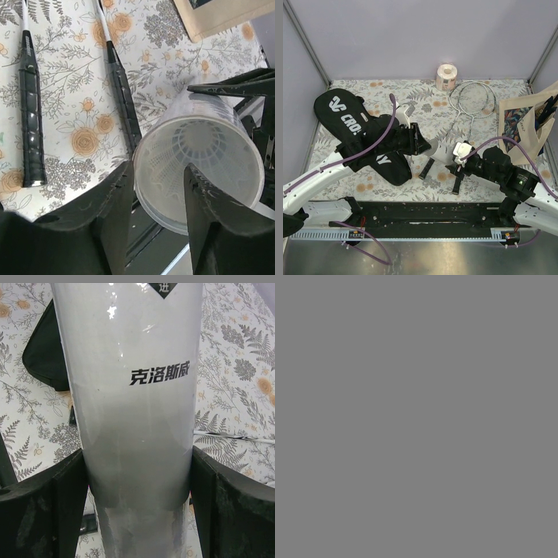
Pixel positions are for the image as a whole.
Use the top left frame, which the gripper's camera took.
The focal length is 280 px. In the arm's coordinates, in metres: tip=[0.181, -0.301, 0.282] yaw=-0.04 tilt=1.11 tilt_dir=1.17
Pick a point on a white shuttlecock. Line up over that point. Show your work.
White shuttlecock: pixel (178, 158)
Spot straight below the gripper: (149, 168)
Gap right in the picture ≈ 0.025 m
Gap up in the picture ≈ 0.006 m
Picture right, in the arm's axes = (cos(yaw), sin(yaw)) = (cos(-0.04), sin(-0.04)) = (0.999, -0.040)
Picture up, in the arm's axes = (-sin(yaw), cos(yaw)) = (0.040, 0.999)
Move = gap right · picture right + gap up · picture up = 0.025 · (0.999, -0.040) + 0.006 · (0.040, 0.999) = (0.025, 0.005) m
Target = tip + move = (0.181, -0.301) + (0.025, 0.005) = (0.206, -0.296) m
Length of the move = √(0.025² + 0.005²) = 0.025 m
Lined up to begin with (within 0.02 m)? 0.025 ≥ 0.02, so no
